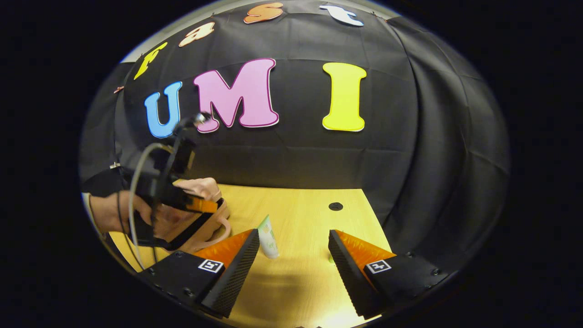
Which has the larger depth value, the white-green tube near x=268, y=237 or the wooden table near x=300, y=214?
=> The wooden table sits farther back.
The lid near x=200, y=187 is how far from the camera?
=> Looks like 0.359 meters.
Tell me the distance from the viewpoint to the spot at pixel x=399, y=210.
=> The camera is 0.570 meters from the spot at pixel x=399, y=210.
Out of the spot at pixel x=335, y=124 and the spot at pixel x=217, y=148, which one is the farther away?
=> Looks like the spot at pixel x=217, y=148.
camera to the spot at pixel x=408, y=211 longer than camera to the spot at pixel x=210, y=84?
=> yes
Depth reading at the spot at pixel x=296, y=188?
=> About 0.666 meters from the camera.
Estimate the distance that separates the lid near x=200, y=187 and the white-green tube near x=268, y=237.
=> It's about 0.252 meters.
